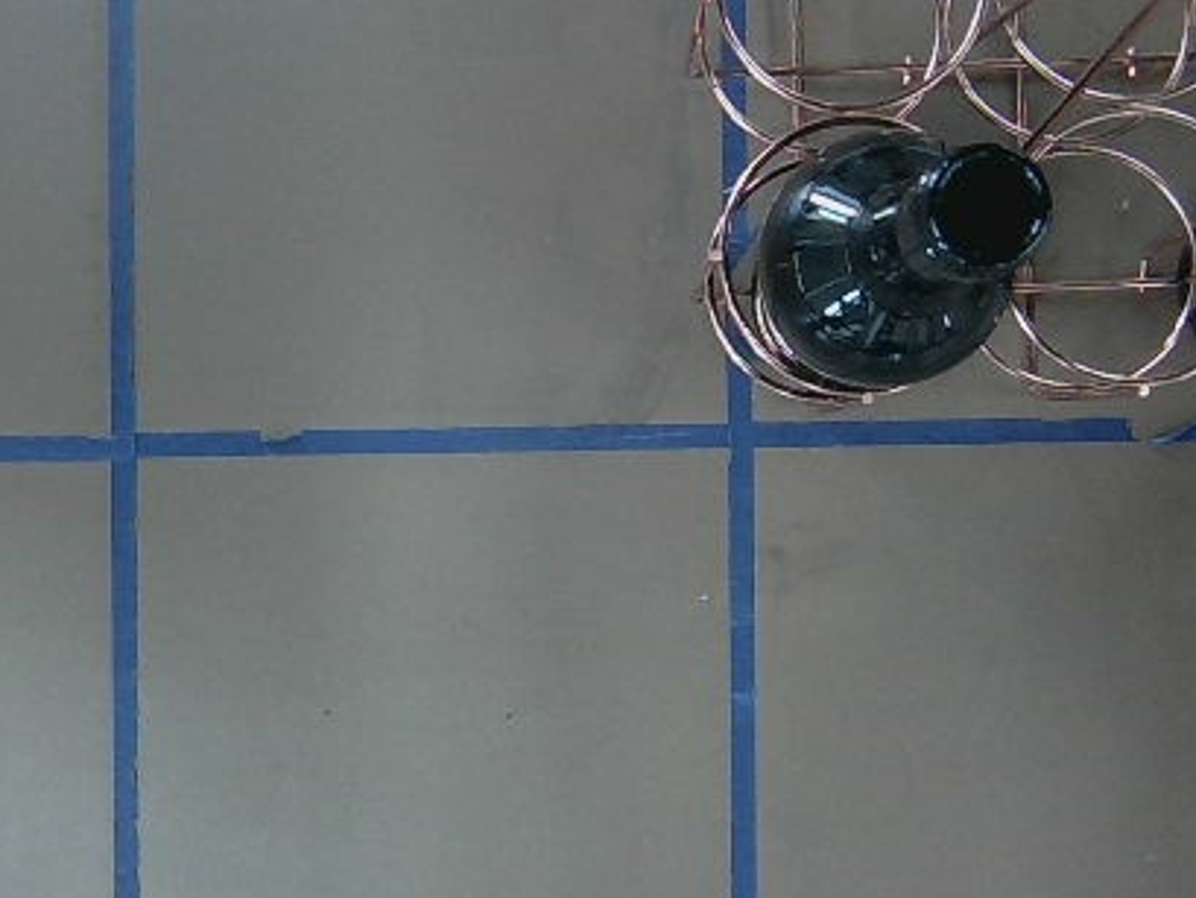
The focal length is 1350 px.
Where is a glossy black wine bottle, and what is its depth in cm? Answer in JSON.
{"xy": [899, 235], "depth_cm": 30.4}
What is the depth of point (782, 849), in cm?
53.4
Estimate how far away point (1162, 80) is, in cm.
53.2
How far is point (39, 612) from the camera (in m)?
0.54
